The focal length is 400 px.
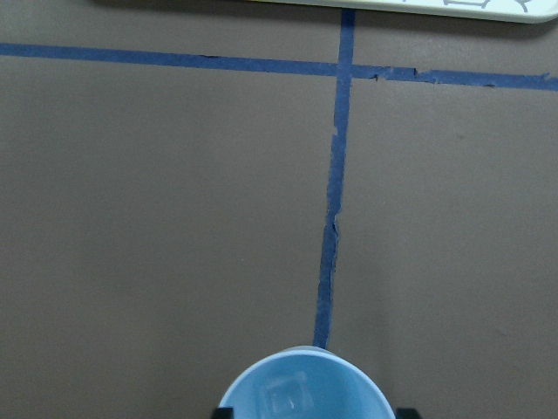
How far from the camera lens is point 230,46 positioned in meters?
0.287

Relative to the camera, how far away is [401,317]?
247mm

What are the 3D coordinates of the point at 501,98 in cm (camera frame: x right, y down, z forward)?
(14.8, -7.3, 26.8)

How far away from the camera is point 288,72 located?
280mm

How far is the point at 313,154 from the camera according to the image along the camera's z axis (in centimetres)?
26.9

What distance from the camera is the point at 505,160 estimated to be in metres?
0.261

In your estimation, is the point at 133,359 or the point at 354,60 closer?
the point at 133,359

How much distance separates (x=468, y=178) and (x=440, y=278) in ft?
0.220

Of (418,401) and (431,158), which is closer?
(418,401)

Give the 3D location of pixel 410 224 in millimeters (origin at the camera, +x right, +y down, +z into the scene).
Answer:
(83, 11, 257)

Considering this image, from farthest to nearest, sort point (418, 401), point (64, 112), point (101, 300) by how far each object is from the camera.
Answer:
point (64, 112), point (101, 300), point (418, 401)

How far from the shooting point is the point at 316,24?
0.938 feet

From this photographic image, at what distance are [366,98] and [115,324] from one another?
0.222 meters

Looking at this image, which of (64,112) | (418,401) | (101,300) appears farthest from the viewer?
(64,112)

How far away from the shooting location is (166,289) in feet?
0.849

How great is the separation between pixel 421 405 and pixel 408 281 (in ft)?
0.237

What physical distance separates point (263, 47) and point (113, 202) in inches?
5.87

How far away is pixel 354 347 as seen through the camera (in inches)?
9.67

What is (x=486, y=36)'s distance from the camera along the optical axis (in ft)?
0.908

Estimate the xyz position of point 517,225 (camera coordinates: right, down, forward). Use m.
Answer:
(0.149, 0.011, 0.253)

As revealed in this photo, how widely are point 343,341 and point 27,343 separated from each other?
7.93 inches

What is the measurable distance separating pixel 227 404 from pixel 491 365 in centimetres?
16.4

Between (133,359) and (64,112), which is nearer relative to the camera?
(133,359)
